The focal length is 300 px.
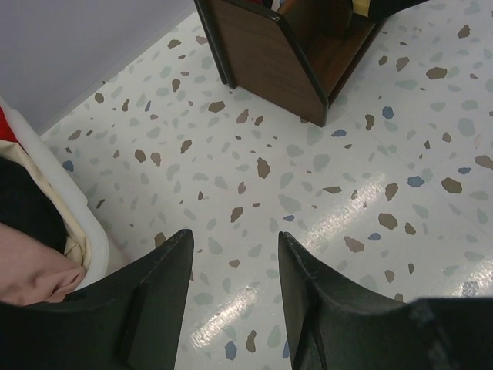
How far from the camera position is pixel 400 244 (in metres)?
0.28

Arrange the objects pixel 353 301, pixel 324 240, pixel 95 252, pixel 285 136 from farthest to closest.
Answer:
pixel 285 136
pixel 324 240
pixel 95 252
pixel 353 301

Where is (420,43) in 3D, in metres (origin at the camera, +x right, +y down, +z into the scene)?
(0.195, -0.166, 0.342)

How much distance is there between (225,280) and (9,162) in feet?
0.76

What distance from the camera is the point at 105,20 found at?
0.39m

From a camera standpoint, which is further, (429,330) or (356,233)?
(356,233)

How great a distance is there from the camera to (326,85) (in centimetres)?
30.0

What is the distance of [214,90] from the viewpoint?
0.38 meters

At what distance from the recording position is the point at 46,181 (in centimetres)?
26.0

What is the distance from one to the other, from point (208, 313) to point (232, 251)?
6.5cm

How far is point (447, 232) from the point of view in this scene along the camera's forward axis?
28.0 cm

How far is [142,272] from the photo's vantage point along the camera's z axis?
0.09 m

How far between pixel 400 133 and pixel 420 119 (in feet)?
0.09

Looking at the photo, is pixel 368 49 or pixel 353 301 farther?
pixel 368 49

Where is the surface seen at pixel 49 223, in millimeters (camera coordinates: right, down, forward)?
(-169, 30, 249)

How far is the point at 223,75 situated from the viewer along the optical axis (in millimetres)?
357

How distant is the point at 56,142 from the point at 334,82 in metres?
0.37
